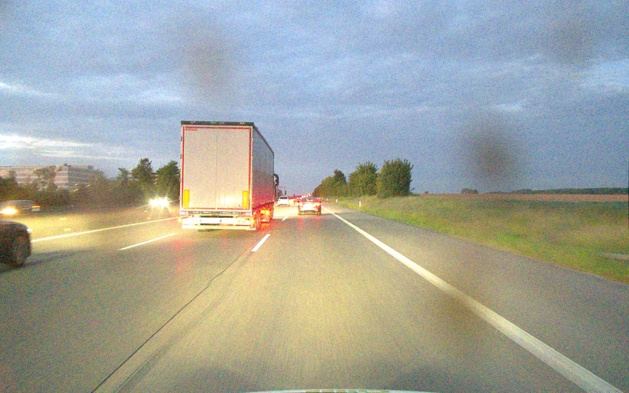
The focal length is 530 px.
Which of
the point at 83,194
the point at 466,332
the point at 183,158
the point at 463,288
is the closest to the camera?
the point at 466,332

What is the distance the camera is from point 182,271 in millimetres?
10568

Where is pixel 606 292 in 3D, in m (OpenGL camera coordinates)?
(4.68, -1.54, -8.64)

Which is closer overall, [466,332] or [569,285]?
[466,332]

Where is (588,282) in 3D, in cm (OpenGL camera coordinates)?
(491, -155, -967)

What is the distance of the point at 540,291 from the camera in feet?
28.4

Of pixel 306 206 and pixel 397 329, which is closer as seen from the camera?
pixel 397 329

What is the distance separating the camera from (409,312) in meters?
7.04

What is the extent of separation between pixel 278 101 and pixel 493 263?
28.8 ft

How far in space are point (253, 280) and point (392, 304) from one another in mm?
3046

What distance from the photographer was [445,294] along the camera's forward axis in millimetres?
8290

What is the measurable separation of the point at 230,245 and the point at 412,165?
54781 mm

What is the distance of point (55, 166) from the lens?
71.3m

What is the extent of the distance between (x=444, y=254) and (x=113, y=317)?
9.41 metres

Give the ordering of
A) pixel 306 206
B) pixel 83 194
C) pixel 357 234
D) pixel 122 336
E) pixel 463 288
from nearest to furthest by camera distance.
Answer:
1. pixel 122 336
2. pixel 463 288
3. pixel 357 234
4. pixel 306 206
5. pixel 83 194

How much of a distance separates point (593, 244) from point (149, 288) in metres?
9.77

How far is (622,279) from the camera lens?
9918 millimetres

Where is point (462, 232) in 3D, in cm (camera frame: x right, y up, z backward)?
(561, -147, -2086)

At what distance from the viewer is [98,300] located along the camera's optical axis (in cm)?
774

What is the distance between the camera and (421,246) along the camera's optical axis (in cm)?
1621

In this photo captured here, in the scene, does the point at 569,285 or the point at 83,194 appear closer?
the point at 569,285

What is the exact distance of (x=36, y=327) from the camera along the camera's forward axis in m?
6.09

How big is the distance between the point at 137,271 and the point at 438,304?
615 centimetres
